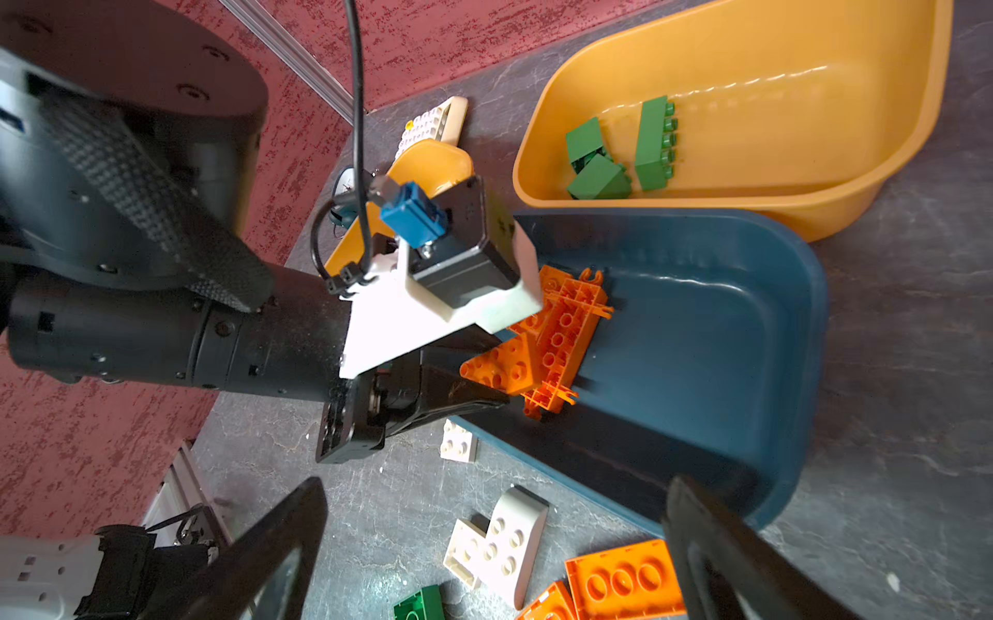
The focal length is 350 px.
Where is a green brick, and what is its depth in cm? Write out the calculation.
Position in the image: (601, 182)
Edges: (576, 177), (626, 176)
Span in the image = √((626 − 576)² + (177 − 176)²) = 50 px
Actual span ≈ 4.1 cm
Depth = focal length × actual span ÷ span in the image = 350 × 4.1 ÷ 50 = 28.7 cm
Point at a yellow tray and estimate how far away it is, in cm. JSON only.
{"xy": [801, 87], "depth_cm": 25.6}
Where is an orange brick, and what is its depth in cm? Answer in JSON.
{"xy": [622, 582], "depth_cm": 20.7}
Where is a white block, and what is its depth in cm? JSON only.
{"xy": [460, 442], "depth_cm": 30.3}
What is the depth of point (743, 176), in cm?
25.8
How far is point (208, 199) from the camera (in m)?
0.106
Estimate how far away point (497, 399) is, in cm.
20.8
